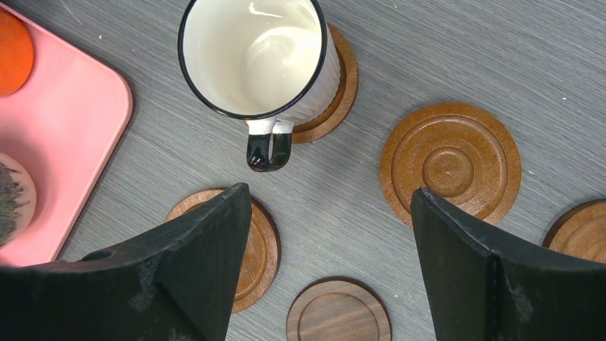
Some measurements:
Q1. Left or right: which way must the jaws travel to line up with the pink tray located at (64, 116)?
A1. left

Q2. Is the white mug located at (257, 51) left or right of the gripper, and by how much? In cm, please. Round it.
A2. 6 cm to the left

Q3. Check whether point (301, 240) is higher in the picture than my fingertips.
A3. no

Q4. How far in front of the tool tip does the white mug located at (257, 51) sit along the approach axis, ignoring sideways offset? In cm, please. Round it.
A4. ~17 cm

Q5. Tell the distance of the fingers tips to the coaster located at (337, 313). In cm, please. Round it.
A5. ~18 cm

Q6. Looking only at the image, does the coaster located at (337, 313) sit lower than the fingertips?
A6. yes

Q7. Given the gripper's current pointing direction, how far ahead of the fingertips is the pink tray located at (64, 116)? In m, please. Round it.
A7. ~0.15 m

